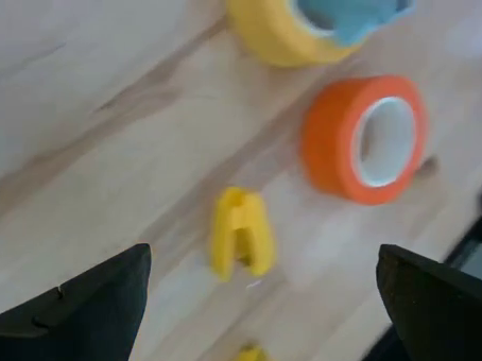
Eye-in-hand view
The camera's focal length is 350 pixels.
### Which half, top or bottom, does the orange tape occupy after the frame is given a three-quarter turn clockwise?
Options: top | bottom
top

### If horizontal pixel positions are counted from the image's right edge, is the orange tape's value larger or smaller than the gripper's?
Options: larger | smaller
smaller

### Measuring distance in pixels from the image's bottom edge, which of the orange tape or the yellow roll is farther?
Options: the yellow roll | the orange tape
the yellow roll

